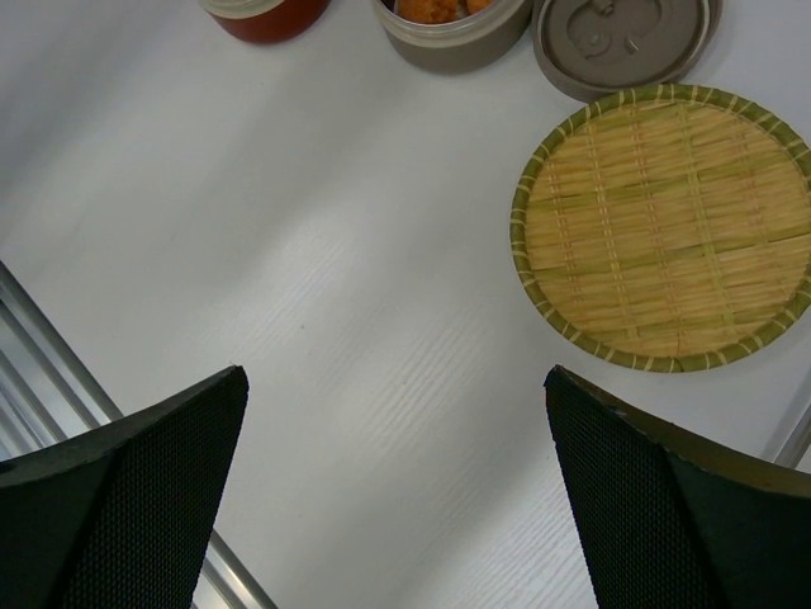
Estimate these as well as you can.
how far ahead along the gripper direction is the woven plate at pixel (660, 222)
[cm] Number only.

15.9

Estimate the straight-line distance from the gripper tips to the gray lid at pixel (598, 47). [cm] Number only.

30.6

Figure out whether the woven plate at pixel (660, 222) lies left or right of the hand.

right

